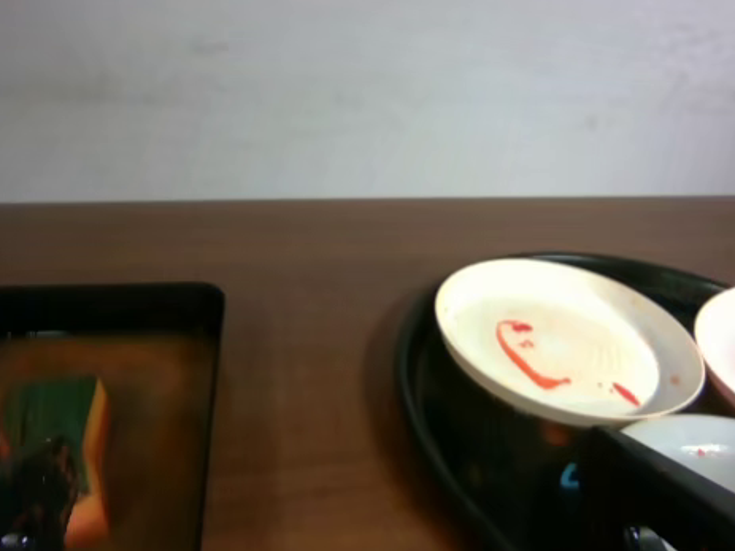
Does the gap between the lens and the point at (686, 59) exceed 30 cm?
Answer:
Yes.
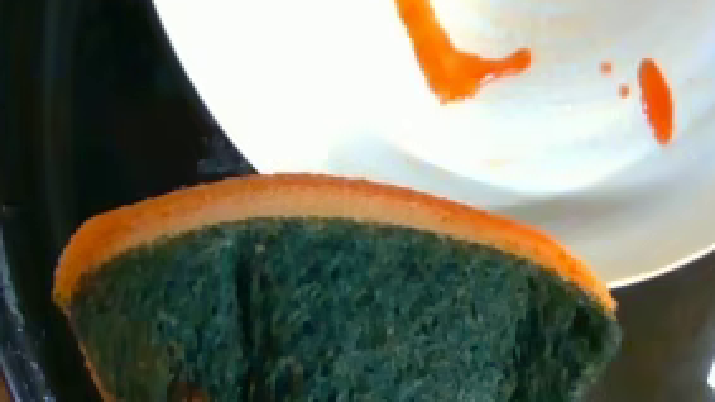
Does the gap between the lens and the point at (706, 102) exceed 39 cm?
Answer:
No.
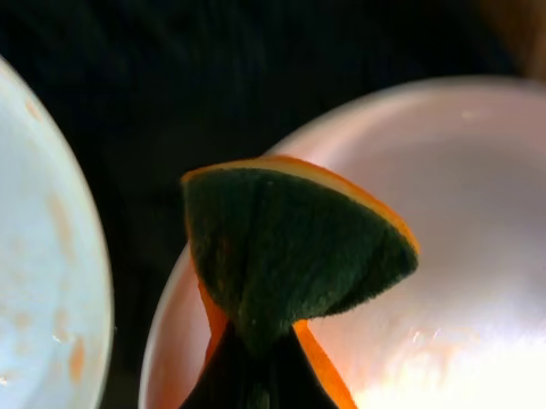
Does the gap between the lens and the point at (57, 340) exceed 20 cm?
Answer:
No.
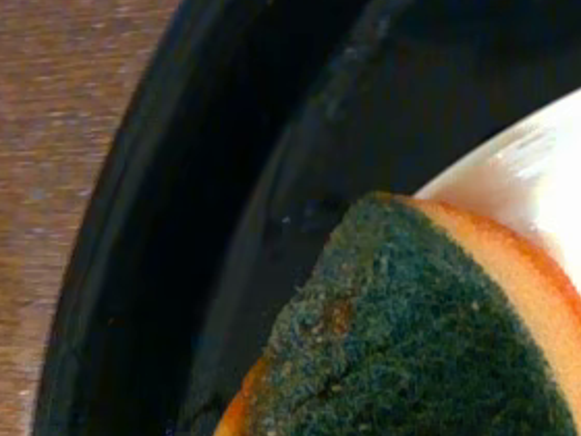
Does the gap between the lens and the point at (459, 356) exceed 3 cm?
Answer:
Yes.
